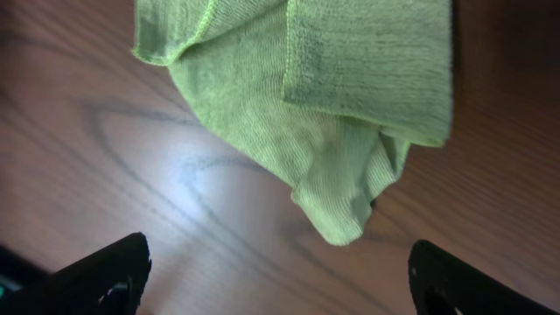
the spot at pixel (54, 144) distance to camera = 24.2 cm
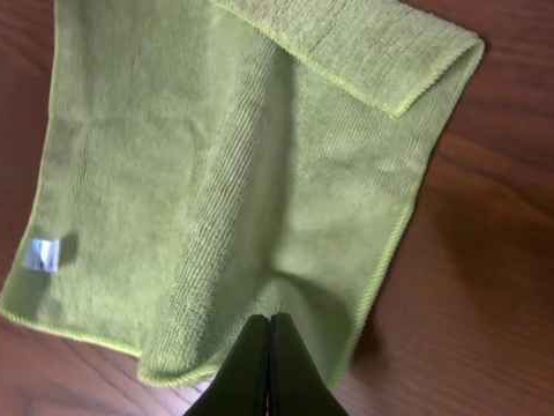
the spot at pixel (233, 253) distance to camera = 19.3 cm
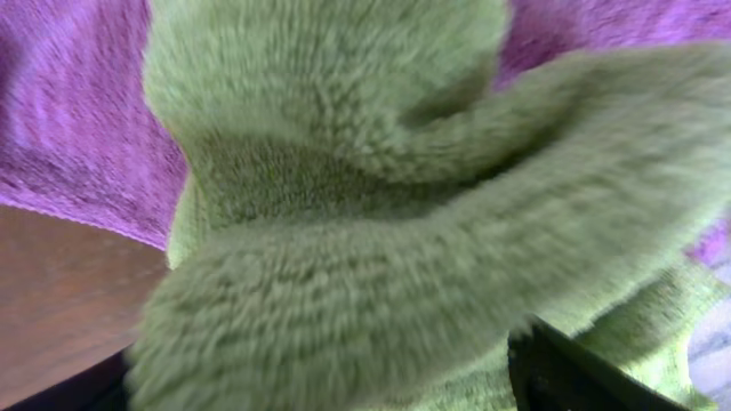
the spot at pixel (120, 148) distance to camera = 12.1 cm
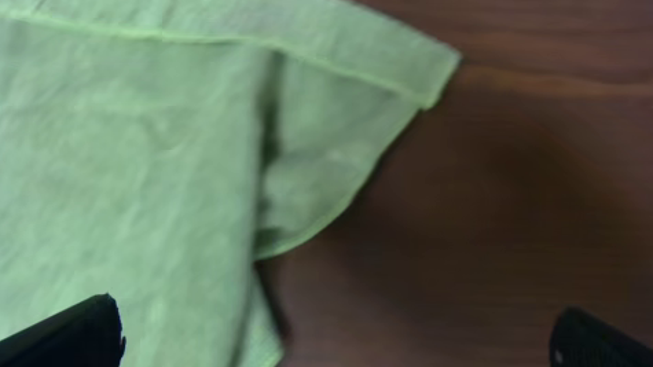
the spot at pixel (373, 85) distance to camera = 24.5 cm
